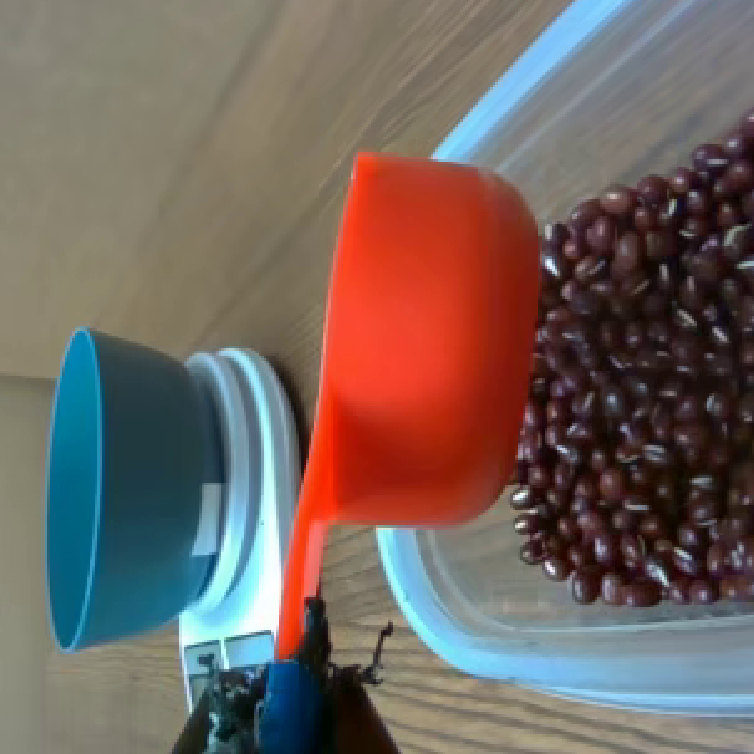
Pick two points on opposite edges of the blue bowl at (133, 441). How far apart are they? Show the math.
Real size ≈ 13.8 cm
Edge pixels: (134, 344), (134, 633)
Apparent size = 633 − 344 = 289 px
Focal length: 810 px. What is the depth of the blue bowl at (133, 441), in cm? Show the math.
Distance = focal length × real size ÷ apparent size = 810 × 13.8 ÷ 289 = 38.7 cm
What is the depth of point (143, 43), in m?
0.530
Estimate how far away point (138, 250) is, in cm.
78.5
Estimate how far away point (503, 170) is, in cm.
17.4
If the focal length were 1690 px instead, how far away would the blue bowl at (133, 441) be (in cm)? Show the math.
Distance = focal length × real size ÷ apparent size = 1690 × 13.8 ÷ 289 = 80.7 cm
